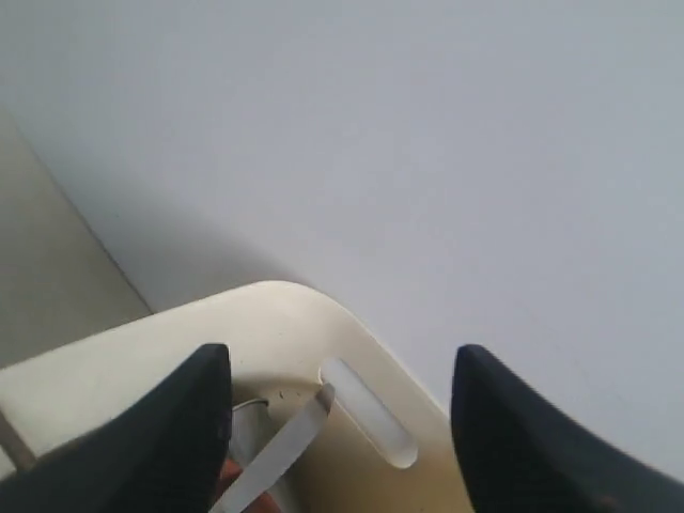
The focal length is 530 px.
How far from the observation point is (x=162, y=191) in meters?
0.38

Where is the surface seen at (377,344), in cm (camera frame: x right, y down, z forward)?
(2.2, 6.3, 30.3)

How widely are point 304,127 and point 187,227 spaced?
0.408 feet

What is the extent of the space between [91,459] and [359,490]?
282 mm

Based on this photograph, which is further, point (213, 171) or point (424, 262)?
point (213, 171)

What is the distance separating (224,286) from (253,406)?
0.09 m

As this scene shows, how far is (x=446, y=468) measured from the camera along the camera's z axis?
0.28 m

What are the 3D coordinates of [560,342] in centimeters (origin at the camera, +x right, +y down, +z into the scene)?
(10.3, 5.0, 24.8)

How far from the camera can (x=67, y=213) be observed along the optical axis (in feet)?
1.44

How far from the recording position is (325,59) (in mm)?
289

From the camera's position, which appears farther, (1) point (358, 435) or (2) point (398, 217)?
(1) point (358, 435)

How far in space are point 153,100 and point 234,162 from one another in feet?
0.27

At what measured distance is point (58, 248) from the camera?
408 millimetres

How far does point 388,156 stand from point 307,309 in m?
0.10

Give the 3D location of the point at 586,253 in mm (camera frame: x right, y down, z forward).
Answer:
(109, 8, 234)

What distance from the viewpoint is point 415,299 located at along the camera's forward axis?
0.943ft

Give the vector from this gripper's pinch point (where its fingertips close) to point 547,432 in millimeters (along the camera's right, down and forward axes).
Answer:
(30, -4, -39)

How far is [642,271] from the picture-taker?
0.22m

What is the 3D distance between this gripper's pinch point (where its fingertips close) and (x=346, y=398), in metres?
0.21

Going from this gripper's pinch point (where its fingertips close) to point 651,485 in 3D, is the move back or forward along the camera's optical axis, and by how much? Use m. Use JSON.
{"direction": "back", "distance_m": 0.053}

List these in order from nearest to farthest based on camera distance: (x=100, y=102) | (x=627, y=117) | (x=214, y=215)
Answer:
(x=627, y=117)
(x=214, y=215)
(x=100, y=102)

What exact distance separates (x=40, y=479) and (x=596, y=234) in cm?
22.3

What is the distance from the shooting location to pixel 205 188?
1.174ft

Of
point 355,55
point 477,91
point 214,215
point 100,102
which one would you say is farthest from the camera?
point 100,102

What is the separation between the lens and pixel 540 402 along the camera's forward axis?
3.61 inches

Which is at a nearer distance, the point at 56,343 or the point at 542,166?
the point at 542,166

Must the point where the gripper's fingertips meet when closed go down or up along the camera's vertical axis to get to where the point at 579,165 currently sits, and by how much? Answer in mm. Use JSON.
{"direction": "up", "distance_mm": 64}
